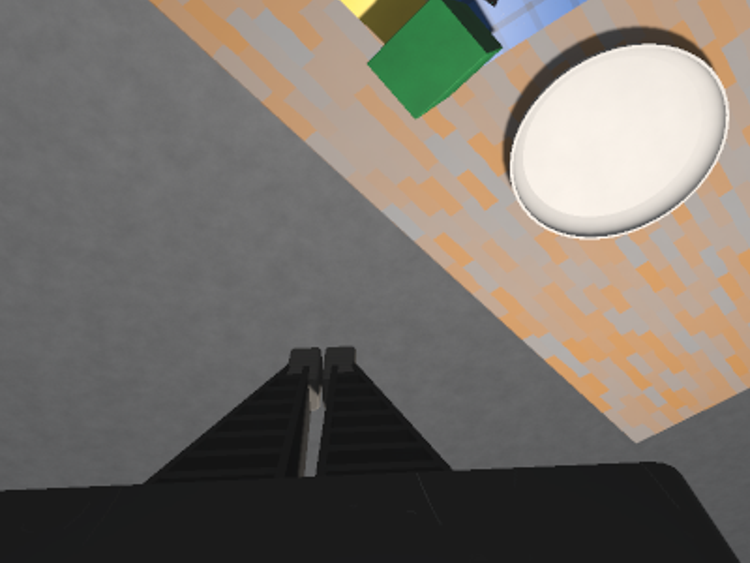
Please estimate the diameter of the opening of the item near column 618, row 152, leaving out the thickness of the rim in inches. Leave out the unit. 8.4
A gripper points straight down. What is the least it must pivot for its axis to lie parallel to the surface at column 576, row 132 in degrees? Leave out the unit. 90
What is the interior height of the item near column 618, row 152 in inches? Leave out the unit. 0.7
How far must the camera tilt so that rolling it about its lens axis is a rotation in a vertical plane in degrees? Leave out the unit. 48
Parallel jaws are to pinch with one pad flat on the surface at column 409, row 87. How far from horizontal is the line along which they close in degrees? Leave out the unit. 64
